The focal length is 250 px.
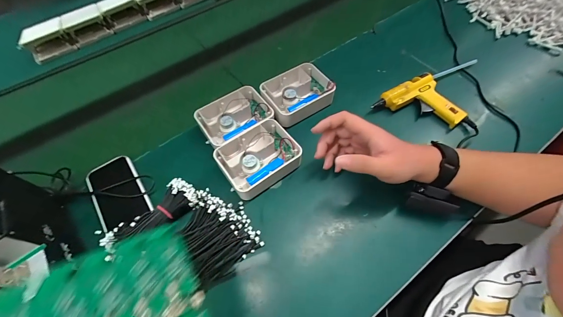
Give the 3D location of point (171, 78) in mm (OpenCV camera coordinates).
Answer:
(-264, -191, 604)

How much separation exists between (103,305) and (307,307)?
326 millimetres

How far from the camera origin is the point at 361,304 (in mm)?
417

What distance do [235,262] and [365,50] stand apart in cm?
61.5

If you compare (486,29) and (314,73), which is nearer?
(314,73)

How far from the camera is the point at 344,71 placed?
29.21 inches

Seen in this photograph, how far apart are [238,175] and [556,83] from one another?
0.695 meters

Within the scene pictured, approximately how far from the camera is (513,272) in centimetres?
35.4

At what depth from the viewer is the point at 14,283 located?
0.956 feet

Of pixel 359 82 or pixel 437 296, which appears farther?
pixel 359 82

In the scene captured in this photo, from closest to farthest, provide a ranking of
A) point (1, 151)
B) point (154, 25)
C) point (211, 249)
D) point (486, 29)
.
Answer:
point (211, 249) → point (1, 151) → point (486, 29) → point (154, 25)

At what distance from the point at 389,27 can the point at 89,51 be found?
2.745 feet

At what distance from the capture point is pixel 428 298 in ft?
1.398

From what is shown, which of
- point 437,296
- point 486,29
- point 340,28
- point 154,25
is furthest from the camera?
point 340,28

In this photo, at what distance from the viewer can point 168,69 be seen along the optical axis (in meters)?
0.607

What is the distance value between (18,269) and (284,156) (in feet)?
1.231

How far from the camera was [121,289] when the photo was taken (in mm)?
200

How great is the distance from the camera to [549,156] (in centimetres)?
36.6

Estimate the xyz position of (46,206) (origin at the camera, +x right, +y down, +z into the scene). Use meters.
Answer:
(-0.367, 0.075, 0.392)

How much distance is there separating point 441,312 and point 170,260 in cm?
39.3

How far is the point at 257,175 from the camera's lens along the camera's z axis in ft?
1.368

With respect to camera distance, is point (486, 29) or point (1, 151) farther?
point (486, 29)

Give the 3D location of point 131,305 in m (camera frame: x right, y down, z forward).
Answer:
(-0.119, 0.117, 0.200)
